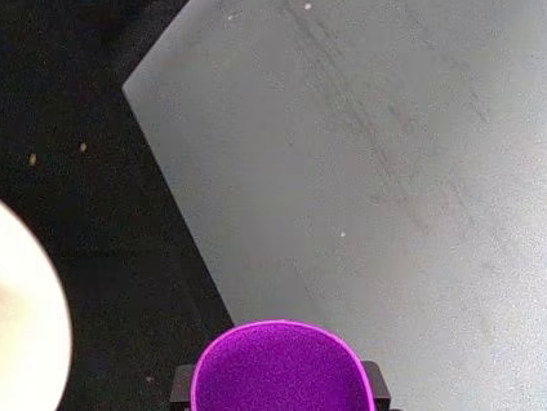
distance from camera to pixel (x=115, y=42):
0.796 m
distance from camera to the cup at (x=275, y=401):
0.167 m
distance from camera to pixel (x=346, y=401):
0.155 m
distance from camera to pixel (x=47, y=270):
0.219 m
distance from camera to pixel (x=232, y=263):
0.798 m
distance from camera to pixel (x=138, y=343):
0.351 m
